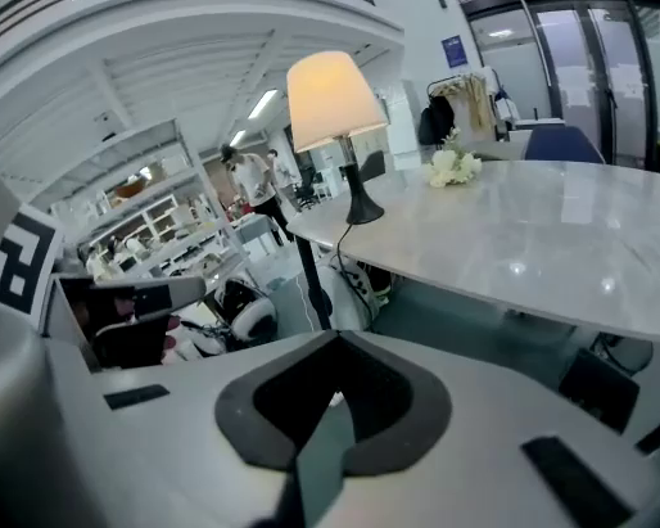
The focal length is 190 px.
Question: Which is nearer to the camera, would you say: the point at x=358, y=77 or the point at x=177, y=303?
Answer: point at x=177, y=303

Question: Please give distance of the point at x=412, y=91 from the point at x=510, y=217. Use mm. Digits only.
Answer: 3279

Question: Please tell me the depth of the point at x=383, y=99 as seen from the camera. Use mm. Digits only.
Answer: 2355

Question: The point at x=358, y=77 from the point at x=177, y=303, distance? Use mm. Digits only.
Answer: 441

